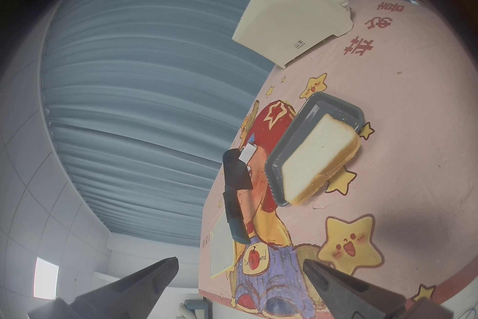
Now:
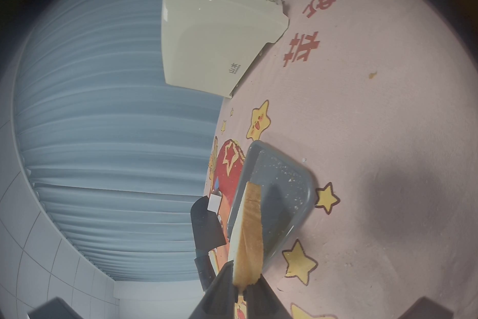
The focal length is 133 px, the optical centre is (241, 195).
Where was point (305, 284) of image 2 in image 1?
[344, 194]
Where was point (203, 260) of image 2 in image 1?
[231, 194]
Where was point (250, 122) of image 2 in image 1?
[305, 86]
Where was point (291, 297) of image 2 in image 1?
[328, 212]
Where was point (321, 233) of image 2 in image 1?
[360, 152]
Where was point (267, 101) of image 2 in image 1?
[325, 73]
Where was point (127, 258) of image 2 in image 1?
[129, 210]
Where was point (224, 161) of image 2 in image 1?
[266, 118]
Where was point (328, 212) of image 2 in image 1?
[366, 139]
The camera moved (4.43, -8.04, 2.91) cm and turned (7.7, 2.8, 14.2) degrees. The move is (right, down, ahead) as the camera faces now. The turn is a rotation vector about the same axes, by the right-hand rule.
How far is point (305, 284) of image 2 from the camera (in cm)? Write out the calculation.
Match in image 1: (344, 194)
Lens distortion: too large to triangulate
Depth ~ 8.6 cm
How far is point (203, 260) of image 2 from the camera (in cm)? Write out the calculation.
Match in image 1: (231, 194)
Lens distortion: too large to triangulate
Depth ~ 22.2 cm
